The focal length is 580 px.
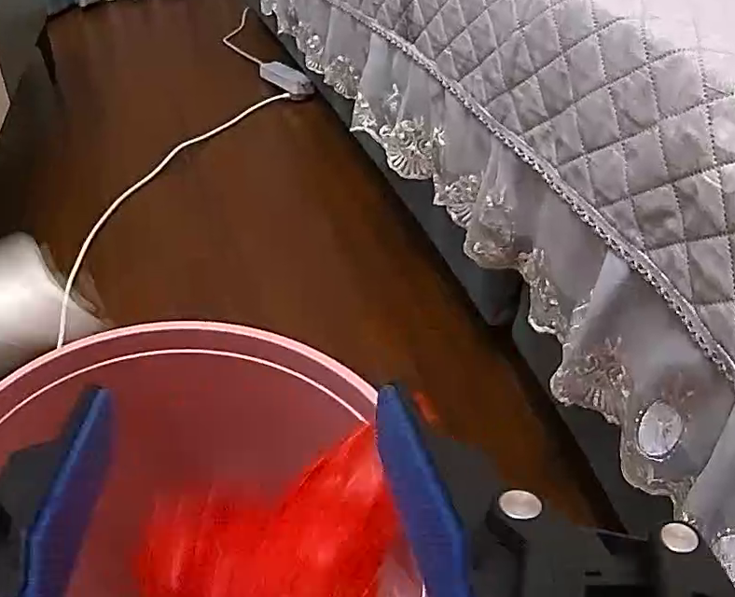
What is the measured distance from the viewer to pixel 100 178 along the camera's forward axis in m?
0.88

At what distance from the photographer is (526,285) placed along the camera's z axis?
21.19 inches

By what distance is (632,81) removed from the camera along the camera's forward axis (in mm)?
315

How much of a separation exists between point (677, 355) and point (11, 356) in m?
0.41

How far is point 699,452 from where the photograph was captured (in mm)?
320

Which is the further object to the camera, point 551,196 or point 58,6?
point 58,6

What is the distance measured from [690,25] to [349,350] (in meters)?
0.48

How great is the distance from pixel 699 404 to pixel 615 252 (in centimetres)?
11.7

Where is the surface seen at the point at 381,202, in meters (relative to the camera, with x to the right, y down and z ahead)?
(0.022, -0.141, 0.848)

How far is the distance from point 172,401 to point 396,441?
0.787 feet

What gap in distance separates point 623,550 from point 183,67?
138.0 centimetres

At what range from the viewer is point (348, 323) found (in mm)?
681

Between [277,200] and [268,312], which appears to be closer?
[268,312]

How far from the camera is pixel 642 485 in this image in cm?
36.7

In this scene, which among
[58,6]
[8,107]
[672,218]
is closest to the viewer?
[672,218]

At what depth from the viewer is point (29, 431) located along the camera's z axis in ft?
0.87

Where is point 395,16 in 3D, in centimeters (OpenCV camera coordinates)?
(4.2, -31.0, 58.6)

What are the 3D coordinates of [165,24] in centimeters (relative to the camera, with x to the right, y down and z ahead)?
(-57.8, -82.4, 149.9)

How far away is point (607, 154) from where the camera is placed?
0.35 meters

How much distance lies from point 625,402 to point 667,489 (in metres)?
0.07

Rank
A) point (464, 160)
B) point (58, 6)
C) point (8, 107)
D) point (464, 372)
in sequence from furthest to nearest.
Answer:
point (58, 6) > point (8, 107) > point (464, 372) > point (464, 160)

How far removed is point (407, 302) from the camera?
2.315 feet

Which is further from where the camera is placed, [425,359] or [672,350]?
[425,359]
